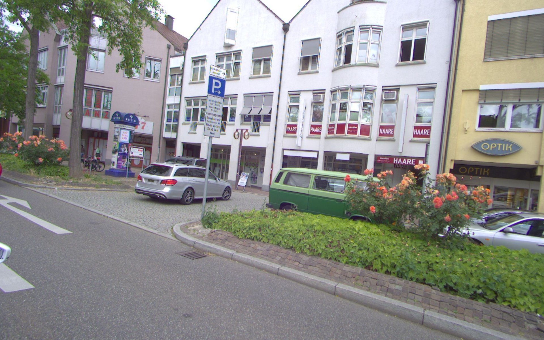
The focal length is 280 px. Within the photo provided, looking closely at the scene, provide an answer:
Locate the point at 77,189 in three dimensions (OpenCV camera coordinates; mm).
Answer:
(-7320, 437, 10474)

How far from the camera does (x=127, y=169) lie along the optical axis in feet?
58.7

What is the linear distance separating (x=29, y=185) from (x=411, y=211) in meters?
12.2

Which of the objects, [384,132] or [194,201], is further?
[384,132]

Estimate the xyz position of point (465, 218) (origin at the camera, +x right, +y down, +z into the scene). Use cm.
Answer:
(303, 62, 441)

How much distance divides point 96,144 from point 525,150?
3450 centimetres

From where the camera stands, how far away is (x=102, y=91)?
88.3 feet

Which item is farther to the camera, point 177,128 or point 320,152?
point 177,128

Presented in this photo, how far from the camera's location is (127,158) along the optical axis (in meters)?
18.7

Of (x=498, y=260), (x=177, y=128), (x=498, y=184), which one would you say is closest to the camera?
(x=498, y=260)

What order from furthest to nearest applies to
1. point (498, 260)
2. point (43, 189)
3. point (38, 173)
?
point (38, 173), point (43, 189), point (498, 260)

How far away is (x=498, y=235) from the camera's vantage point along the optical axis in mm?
7003

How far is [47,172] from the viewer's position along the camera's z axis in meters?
12.8

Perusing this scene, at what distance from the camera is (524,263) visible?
4322mm

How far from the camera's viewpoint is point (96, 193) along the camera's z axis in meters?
10.4

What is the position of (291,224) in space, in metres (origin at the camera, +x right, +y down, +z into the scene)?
(0.37, 0.95, 5.89)

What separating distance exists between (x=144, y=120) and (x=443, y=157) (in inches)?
1004

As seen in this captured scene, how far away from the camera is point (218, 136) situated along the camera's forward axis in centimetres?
661

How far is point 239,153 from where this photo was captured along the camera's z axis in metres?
21.6

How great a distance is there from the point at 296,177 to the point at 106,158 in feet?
79.6

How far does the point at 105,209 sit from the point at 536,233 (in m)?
12.1

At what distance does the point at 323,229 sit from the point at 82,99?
496 inches

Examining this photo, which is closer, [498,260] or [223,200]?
[498,260]
